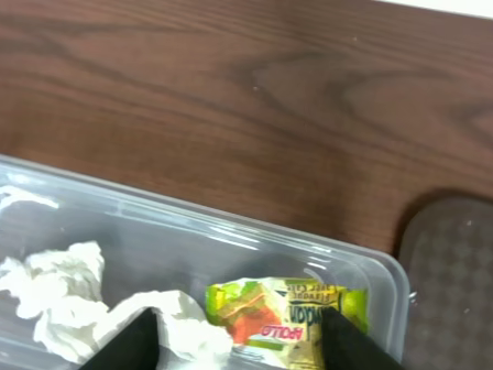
Could you estimate how far the green-and-yellow printed wrapper at (280, 315) is from the camera?
=> 23.3 cm
How far are the pincers' tips from the tissue wads at (62, 297)?
=> 19.3 cm
Give the horizontal offset in the image from the fingertips to the green-and-yellow printed wrapper at (280, 315).
=> Right 2.9 cm
